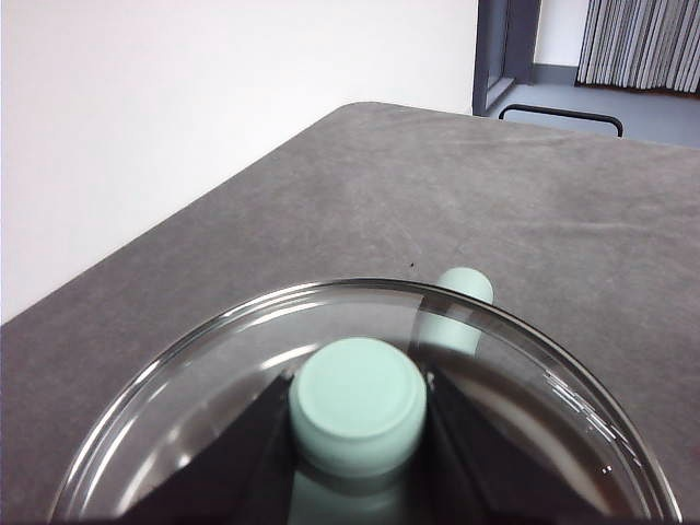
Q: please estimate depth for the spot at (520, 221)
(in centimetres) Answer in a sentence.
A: From the viewpoint of this photo, the spot at (520, 221) is 52.2cm away.
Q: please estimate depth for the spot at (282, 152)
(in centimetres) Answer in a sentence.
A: From the viewpoint of this photo, the spot at (282, 152) is 68.2cm away.
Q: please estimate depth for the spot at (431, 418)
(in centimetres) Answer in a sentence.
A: From the viewpoint of this photo, the spot at (431, 418) is 10.1cm away.
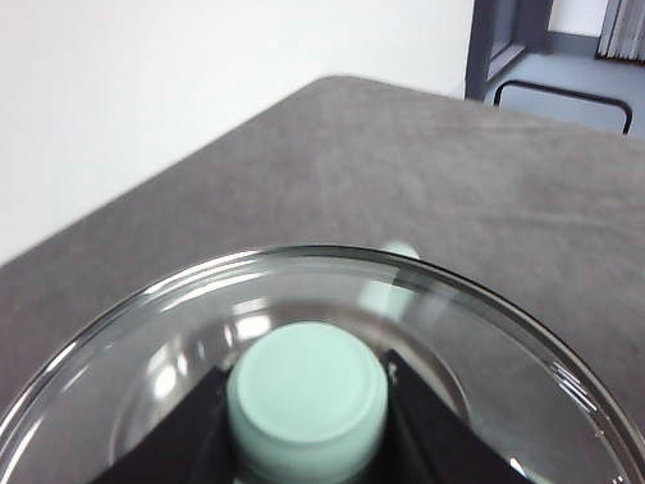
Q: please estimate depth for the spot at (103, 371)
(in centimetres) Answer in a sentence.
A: From the viewpoint of this photo, the spot at (103, 371) is 16.3cm away.
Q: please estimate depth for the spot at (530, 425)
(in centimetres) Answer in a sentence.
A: From the viewpoint of this photo, the spot at (530, 425) is 16.1cm away.
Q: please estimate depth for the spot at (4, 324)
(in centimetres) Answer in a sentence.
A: From the viewpoint of this photo, the spot at (4, 324) is 50.0cm away.
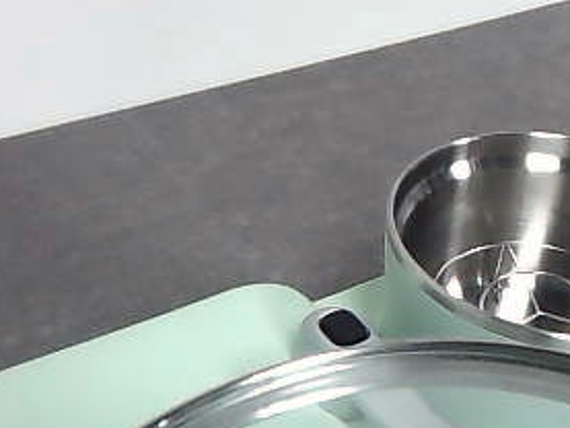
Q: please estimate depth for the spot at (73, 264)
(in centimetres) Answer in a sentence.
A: From the viewpoint of this photo, the spot at (73, 264) is 61.0cm away.
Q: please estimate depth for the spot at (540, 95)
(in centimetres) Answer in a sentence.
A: From the viewpoint of this photo, the spot at (540, 95) is 79.2cm away.
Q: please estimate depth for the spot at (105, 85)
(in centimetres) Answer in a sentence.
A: From the viewpoint of this photo, the spot at (105, 85) is 74.6cm away.
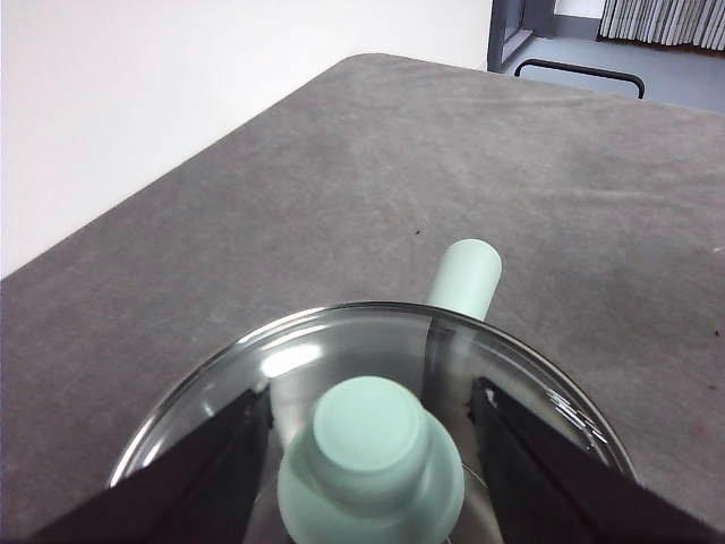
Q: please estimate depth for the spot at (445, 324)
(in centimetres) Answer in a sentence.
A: From the viewpoint of this photo, the spot at (445, 324) is 20.1cm away.
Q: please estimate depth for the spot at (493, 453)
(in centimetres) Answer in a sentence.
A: From the viewpoint of this photo, the spot at (493, 453) is 10.5cm away.
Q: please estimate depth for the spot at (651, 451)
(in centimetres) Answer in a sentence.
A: From the viewpoint of this photo, the spot at (651, 451) is 31.2cm away.
